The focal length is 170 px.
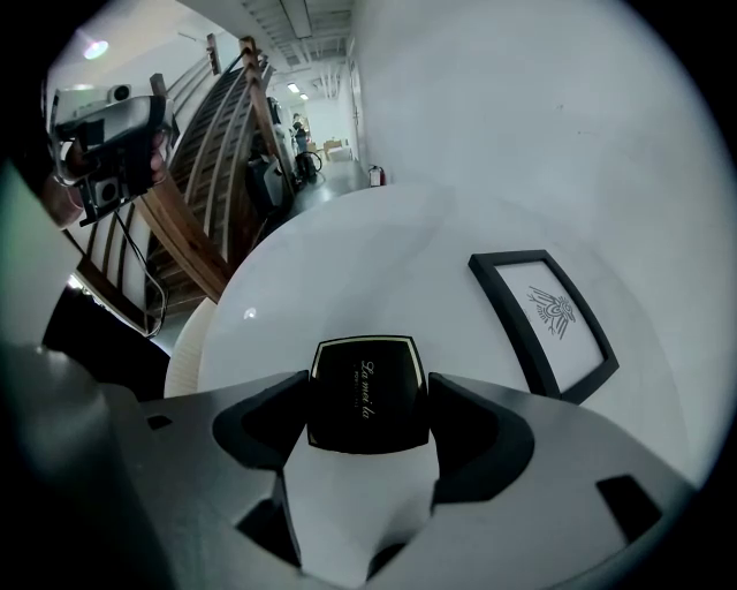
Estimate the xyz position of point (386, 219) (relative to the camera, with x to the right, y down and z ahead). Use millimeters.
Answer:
(24, -103, 241)

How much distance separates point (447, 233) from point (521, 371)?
0.18m

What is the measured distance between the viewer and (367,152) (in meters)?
2.05

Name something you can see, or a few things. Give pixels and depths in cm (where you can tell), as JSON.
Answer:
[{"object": "black square makeup compact", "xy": [365, 393], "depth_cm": 9.1}, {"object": "wooden staircase", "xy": [220, 174]}]

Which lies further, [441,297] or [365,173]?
[365,173]

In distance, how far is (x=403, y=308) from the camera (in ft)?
0.49

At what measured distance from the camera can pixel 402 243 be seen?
0.20 m

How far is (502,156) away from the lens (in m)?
0.33

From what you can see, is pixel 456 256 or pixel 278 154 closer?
pixel 456 256

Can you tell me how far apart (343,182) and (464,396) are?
121.46 inches

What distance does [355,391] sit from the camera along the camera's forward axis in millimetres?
92

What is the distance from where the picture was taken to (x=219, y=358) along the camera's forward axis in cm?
12.8

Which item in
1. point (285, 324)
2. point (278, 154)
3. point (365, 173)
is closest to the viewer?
point (285, 324)

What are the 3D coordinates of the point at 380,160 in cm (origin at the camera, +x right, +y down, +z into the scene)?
(11.4, -133.3, 154.9)

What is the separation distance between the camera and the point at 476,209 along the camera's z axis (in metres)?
0.25

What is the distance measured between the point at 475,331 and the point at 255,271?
25.0cm

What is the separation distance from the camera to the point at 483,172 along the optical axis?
419 mm

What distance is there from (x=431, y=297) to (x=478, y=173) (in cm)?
55.9
